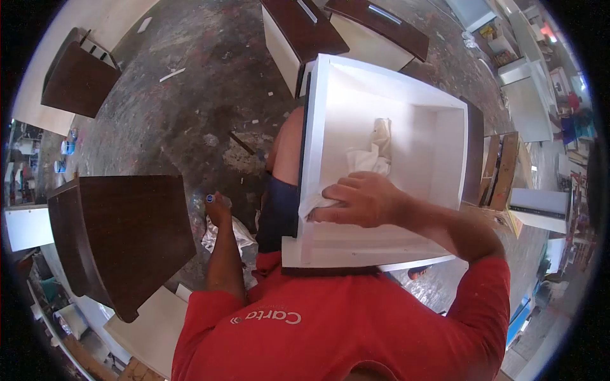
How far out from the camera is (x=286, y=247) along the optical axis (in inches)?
14.44

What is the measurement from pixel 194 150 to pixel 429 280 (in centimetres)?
159.6

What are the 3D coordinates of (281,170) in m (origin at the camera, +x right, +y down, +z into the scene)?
(-0.049, -0.033, 0.436)

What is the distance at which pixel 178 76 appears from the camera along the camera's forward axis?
0.819m

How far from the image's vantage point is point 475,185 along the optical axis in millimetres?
651

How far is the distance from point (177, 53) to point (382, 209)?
1.355 meters

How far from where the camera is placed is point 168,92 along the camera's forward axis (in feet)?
2.700

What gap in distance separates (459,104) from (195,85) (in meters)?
1.124

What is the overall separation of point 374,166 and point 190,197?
86.3 cm

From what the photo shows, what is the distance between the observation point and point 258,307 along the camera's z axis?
8.93 inches

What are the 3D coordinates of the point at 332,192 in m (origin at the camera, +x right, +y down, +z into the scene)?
(0.043, 0.011, 0.289)

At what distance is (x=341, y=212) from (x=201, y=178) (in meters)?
0.811

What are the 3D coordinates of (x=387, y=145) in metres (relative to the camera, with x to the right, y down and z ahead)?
(0.182, -0.087, 0.392)

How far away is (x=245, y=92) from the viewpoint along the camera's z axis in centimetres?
85.0

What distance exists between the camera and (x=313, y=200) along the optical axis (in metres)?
0.294

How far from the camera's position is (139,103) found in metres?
0.807

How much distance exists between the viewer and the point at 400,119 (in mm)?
396
